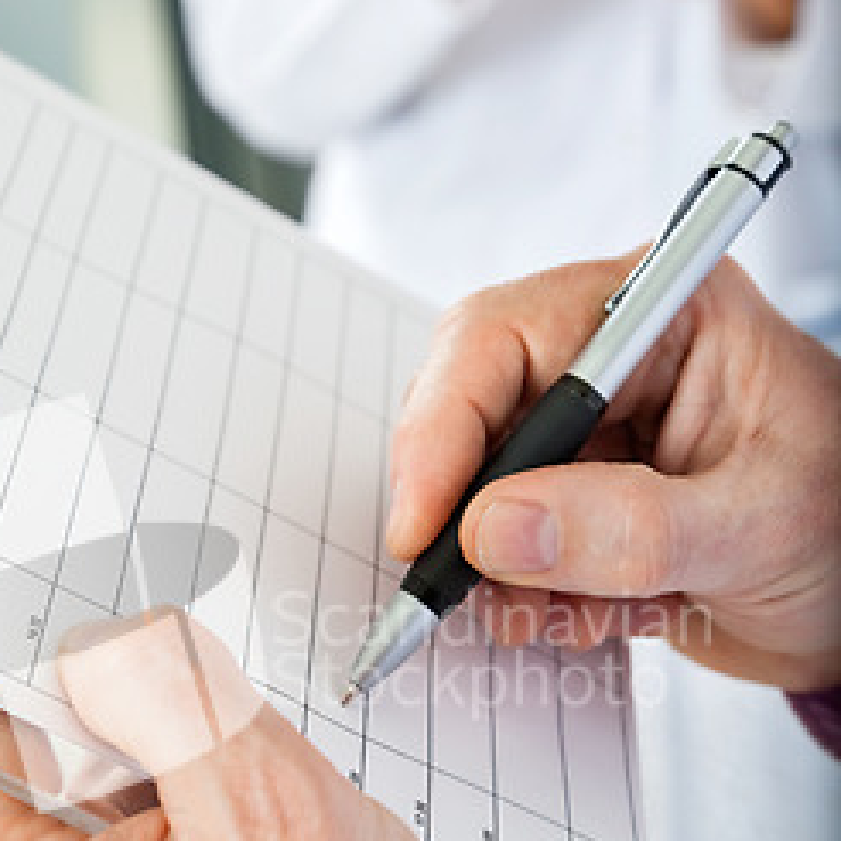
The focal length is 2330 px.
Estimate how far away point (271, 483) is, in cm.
42.9
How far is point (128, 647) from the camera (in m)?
0.380
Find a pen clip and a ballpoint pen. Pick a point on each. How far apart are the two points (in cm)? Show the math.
Pen clip: at (671, 223), depth ≈ 43.4 cm
Ballpoint pen: at (582, 384), depth ≈ 43.0 cm
Difference across the image ≈ 3.5 cm
Depth difference = 43.4 - 43.0 = 0.4 cm
Total distance = √(difference across the image² + depth difference²) = √(3.5² + 0.4²) = 3.5 cm
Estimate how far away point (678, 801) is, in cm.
46.6
